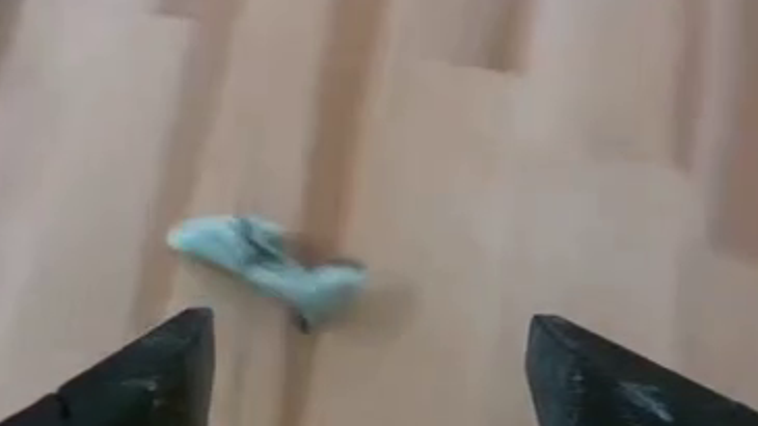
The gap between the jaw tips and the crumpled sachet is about 84 mm.
